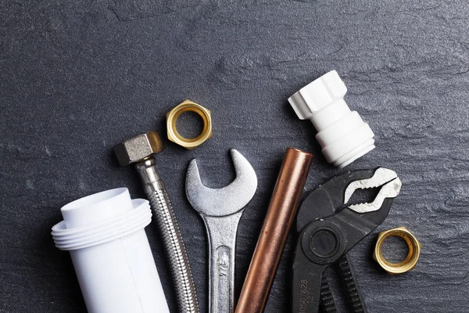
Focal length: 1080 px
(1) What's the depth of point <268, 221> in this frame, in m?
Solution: 0.623 meters.
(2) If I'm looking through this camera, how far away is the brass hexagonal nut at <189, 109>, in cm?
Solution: The camera is 63.2 centimeters from the brass hexagonal nut at <189, 109>.
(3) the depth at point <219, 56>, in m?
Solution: Approximately 0.637 meters.
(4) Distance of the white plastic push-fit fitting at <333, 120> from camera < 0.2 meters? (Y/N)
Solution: N
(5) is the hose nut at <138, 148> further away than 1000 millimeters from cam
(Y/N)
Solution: N
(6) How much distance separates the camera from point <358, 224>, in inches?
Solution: Roughly 24.2 inches from the viewpoint.
